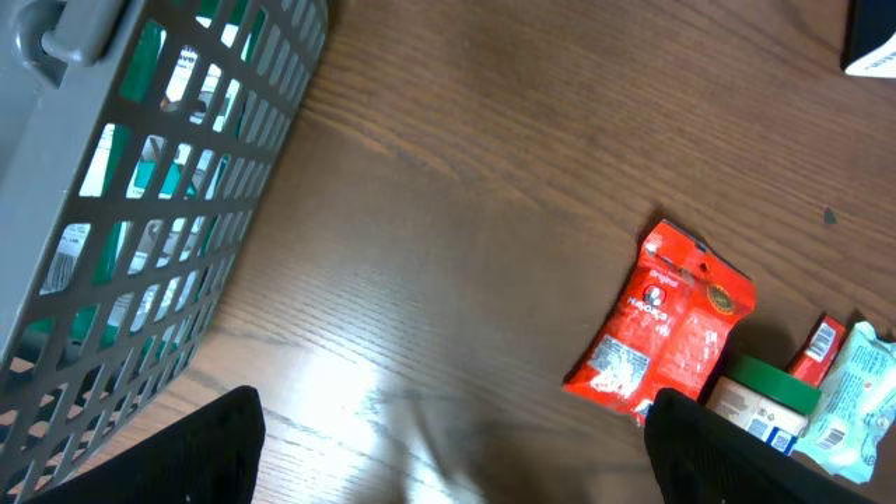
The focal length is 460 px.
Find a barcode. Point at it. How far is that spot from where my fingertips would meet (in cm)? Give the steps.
Where the fingertips would meet: pixel (446, 413), depth ≈ 9.5 cm
Barcode: pixel (819, 347), depth ≈ 40.8 cm
Ahead = object depth - fingertip depth = 40.8 - 9.5 = 31.3 cm
Right of the fingertips ≈ 33.5 cm
Down from the fingertips ≈ 5.3 cm
Total distance = √(ahead² + right² + down²) = √(31.3² + 33.5² + 5.3²) = 46.2 cm
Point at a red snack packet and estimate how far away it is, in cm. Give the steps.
Position in the image: (689, 296)
Edge pixels: (622, 412), (710, 252)
Apparent span = √((710 - 622)² + (412 - 252)²) = 183 px
True span ≈ 15.7 cm
Distance = focal length · true span / apparent span = 460 · 15.7 / 183 = 39.5 cm
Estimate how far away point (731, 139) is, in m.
0.40
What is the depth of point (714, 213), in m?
0.40
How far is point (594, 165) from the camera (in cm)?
39.5
